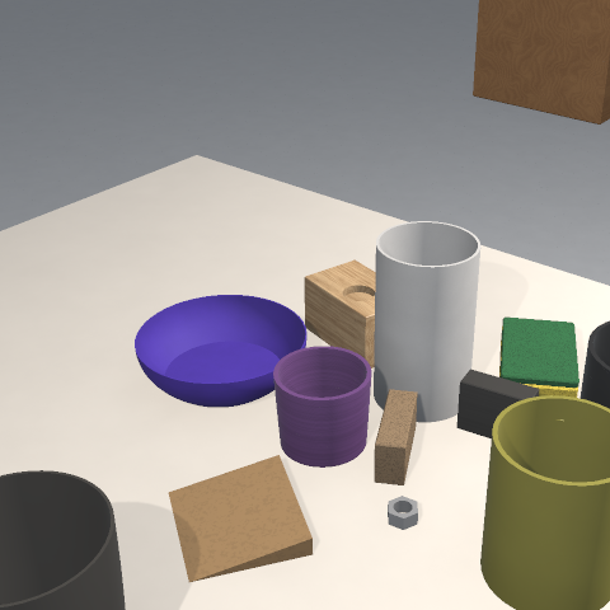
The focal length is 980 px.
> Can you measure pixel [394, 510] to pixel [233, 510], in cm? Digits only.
11
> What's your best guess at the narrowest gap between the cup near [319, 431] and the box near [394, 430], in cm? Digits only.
1
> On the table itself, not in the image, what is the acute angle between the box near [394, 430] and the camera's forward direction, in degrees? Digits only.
13
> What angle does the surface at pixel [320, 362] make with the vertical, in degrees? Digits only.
2
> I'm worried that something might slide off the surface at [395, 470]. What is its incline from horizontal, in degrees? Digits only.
90
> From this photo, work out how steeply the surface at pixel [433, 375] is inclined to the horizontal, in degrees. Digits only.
90
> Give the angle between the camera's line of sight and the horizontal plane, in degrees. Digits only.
30
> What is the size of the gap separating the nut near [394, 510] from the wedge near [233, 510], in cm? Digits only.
5
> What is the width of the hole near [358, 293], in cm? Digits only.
3
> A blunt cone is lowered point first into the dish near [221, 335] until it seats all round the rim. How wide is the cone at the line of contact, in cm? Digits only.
13
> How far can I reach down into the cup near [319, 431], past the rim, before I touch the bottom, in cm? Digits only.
6
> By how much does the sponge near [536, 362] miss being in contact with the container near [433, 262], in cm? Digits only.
2
